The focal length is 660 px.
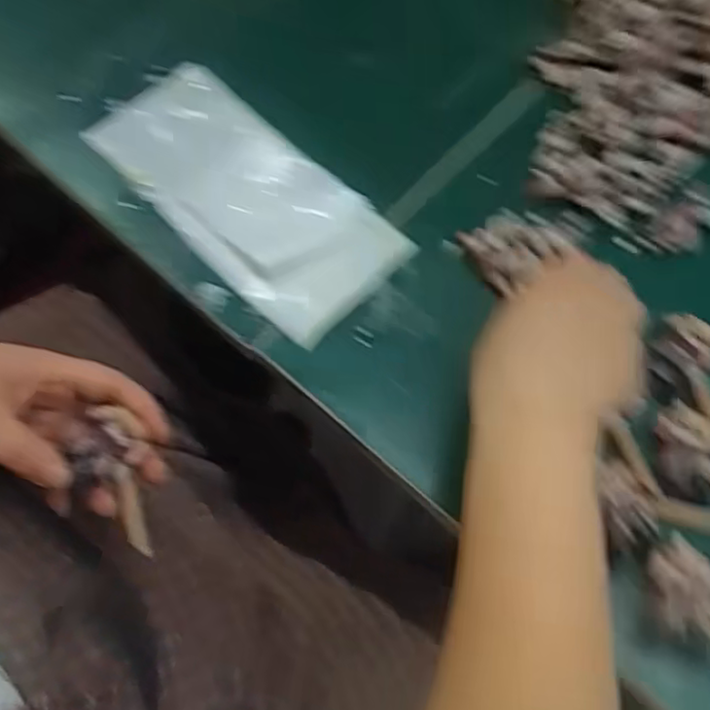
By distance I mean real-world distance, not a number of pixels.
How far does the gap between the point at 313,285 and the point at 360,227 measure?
1.93 inches

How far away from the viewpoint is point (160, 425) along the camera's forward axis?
1.223 ft

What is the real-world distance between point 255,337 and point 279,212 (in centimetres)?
8.4

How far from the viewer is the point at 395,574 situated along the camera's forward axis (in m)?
0.60

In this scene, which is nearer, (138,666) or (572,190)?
(138,666)

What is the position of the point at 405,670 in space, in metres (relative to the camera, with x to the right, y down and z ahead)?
(0.035, 0.219, 0.460)

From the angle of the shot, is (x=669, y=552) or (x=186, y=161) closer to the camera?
(x=669, y=552)

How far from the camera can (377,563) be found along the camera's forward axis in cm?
60.4

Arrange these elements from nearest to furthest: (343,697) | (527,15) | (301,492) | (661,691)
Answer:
(661,691), (343,697), (527,15), (301,492)

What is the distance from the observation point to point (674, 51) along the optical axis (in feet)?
1.58

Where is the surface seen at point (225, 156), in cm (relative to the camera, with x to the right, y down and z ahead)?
(-8.8, -13.5, 45.2)

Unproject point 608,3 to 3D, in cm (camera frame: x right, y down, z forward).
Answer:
(18.3, -25.4, 48.1)

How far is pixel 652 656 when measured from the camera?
34.9 cm

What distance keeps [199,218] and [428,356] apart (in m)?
0.17

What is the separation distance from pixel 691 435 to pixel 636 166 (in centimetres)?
19.3

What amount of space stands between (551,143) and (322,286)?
194 millimetres

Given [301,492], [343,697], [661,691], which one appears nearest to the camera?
[661,691]

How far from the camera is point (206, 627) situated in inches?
16.39

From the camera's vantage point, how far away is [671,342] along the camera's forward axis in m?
0.40

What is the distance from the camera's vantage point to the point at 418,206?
1.464ft

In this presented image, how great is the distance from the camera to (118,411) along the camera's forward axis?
0.37m

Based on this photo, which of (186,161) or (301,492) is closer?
(186,161)

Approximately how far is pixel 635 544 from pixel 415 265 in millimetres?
209
